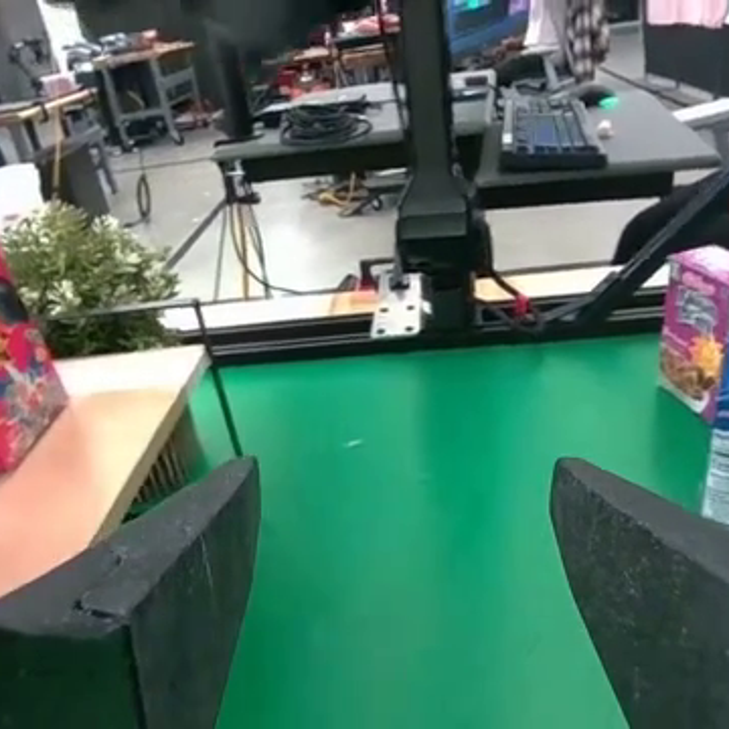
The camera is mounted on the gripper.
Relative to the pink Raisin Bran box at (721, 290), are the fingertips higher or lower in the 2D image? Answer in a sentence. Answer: In the 2D image, the fingertips appear lower than the pink Raisin Bran box at (721, 290).
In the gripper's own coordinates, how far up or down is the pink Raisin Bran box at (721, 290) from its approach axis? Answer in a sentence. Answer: Move 5.0 centimeters down.
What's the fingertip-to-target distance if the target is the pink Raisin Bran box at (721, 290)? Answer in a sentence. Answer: Distance is 44.7 centimeters.
